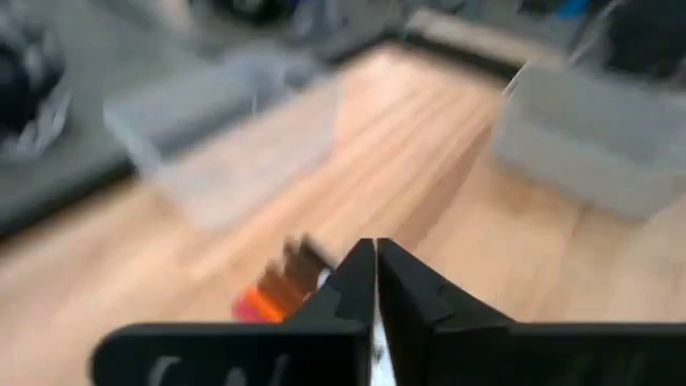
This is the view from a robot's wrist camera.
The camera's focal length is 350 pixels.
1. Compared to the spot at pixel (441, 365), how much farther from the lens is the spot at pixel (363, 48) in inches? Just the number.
21.6
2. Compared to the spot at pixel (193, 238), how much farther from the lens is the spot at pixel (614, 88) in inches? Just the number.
3.6
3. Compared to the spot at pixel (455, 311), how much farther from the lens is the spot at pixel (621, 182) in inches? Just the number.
11.0
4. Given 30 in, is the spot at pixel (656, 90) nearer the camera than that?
Yep.
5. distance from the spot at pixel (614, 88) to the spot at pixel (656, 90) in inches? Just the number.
1.6
